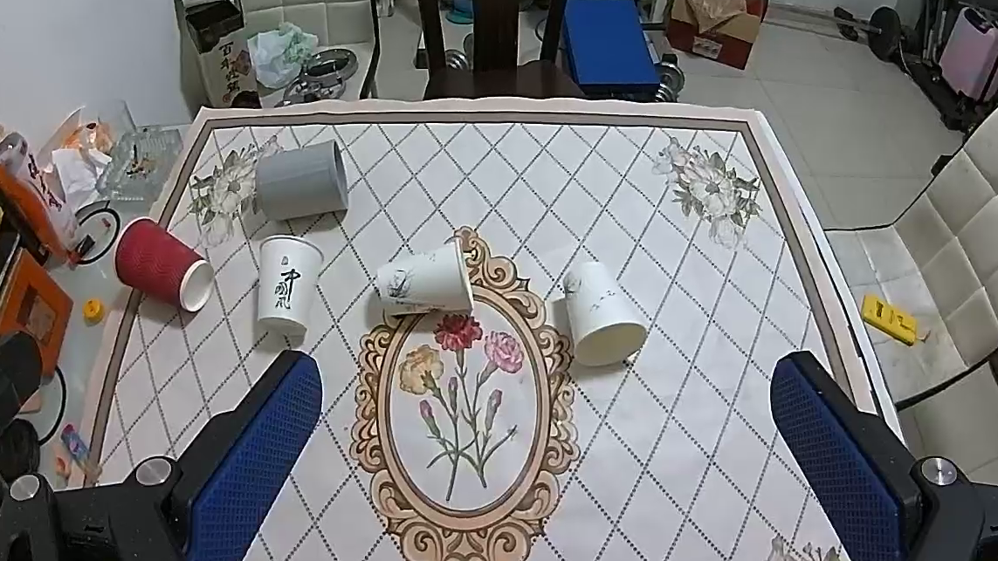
Query: If the grey cup at pixel x=305, y=181 and the red cup at pixel x=154, y=263 swapped places, would the grey cup at pixel x=305, y=181 end up farther right in the picture? Return JSON.
Result: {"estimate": "no"}
Query: Sweeping a sheet leftward across the whole view, which ends up covered first: the white cup at pixel x=605, y=323 or the red cup at pixel x=154, y=263? Return JSON.
Result: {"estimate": "the white cup"}
Query: From the camera's viewpoint, should the grey cup at pixel x=305, y=181 be moved left or right to close the sideways gap to the white cup at pixel x=605, y=323? Return JSON.
Result: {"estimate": "right"}
